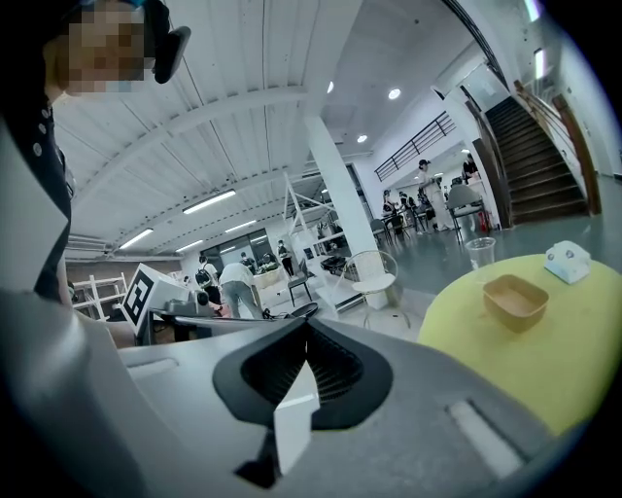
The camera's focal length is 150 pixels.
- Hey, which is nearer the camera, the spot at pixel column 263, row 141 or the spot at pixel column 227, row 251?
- The spot at pixel column 263, row 141.
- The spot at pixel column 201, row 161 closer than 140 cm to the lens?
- No.
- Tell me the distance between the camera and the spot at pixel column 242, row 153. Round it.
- About 216 cm.
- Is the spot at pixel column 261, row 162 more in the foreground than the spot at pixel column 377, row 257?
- No.
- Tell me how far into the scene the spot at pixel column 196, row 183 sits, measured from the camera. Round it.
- About 232 cm.
